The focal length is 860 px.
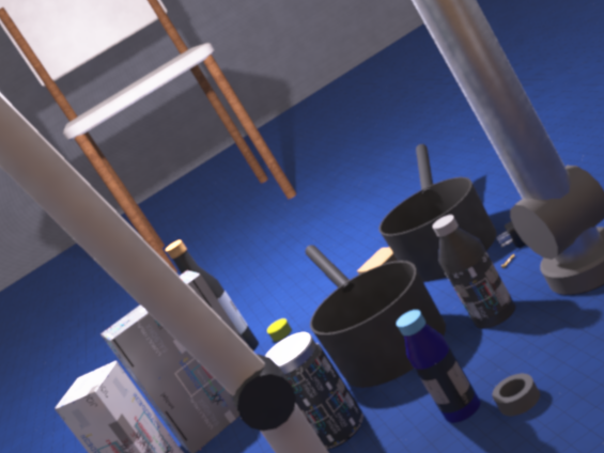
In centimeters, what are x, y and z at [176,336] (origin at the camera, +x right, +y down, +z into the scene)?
(-12.8, 11.3, 88.8)

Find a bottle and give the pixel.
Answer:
(438,369)

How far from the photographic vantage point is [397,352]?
3.731 ft

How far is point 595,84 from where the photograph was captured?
69.85 inches

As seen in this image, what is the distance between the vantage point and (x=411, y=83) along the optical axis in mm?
2802

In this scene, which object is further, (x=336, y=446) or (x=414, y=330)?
(x=336, y=446)

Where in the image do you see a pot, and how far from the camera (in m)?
(428, 208), 1.478 m

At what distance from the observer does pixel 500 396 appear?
945 millimetres

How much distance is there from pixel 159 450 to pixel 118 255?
0.429 metres

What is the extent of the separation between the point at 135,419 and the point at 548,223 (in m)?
0.599

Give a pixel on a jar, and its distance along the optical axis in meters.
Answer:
(319, 389), 1.052 meters

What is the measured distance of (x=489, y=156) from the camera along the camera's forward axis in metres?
1.742

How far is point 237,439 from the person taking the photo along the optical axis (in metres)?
1.246

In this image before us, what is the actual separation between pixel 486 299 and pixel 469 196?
10.46 inches

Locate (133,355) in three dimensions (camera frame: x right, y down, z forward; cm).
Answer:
(-24.1, 18.4, 123.8)

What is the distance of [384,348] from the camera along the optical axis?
113.4cm

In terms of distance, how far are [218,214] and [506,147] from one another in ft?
5.460

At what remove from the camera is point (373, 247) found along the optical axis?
5.386 feet
